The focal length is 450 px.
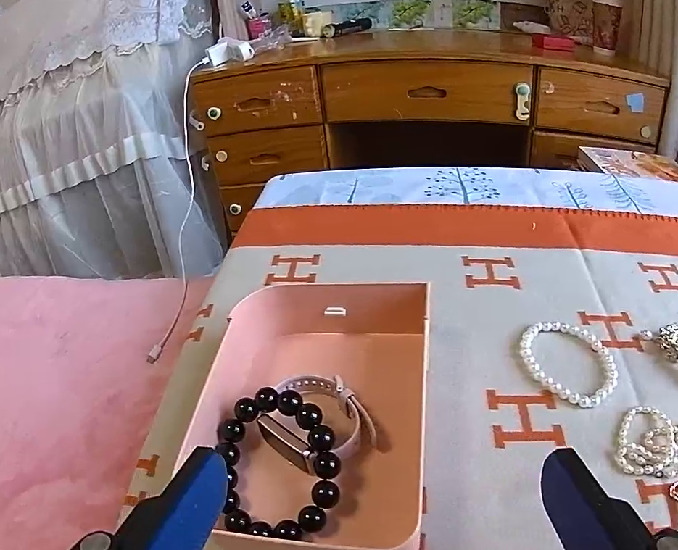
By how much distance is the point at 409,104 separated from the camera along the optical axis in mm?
990

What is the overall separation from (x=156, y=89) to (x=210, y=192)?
365mm

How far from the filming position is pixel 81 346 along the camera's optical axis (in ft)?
1.851

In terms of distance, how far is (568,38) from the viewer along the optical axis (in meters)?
0.936

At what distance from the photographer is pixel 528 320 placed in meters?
0.317

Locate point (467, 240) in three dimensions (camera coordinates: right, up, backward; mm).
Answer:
(120, 34, -407)

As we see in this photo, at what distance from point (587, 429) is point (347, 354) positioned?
0.565 ft

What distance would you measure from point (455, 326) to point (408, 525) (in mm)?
156

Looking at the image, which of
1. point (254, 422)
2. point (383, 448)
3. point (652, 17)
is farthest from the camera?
point (652, 17)

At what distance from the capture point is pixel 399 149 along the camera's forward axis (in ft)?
3.755

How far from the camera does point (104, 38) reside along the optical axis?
3.306 ft

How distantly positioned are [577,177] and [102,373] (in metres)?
0.657

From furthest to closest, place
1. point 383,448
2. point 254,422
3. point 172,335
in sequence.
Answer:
1. point 172,335
2. point 254,422
3. point 383,448

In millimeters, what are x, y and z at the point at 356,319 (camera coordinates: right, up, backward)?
(12, -32, -318)

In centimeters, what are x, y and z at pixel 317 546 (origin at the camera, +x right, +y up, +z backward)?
(-1.2, -11.6, -16.7)

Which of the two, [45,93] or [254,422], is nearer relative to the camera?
[254,422]

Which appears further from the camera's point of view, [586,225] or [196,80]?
[196,80]

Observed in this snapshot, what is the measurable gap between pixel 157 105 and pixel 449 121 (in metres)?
0.759

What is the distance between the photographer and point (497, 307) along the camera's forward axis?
1.086 feet

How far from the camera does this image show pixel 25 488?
390 mm

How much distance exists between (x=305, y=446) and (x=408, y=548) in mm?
84

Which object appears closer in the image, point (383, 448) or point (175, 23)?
point (383, 448)

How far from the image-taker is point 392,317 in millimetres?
312
